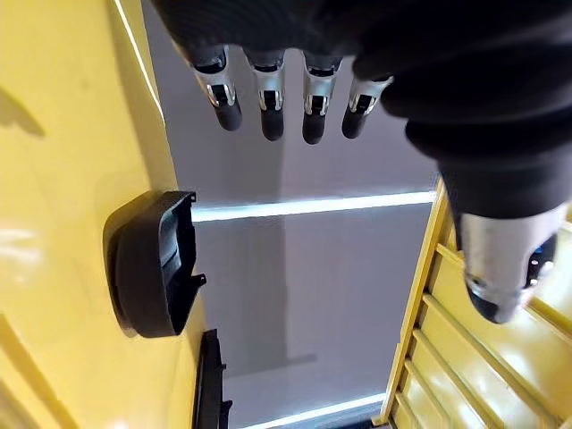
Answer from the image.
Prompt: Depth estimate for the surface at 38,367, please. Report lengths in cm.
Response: 16.0 cm

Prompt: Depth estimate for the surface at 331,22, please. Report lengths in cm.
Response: 5.5 cm

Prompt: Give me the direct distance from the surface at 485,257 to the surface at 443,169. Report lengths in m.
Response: 0.030 m

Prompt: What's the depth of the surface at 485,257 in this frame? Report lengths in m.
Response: 0.083 m

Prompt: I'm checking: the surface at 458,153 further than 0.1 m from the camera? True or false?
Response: false

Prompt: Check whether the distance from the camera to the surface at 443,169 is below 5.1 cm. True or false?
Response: false

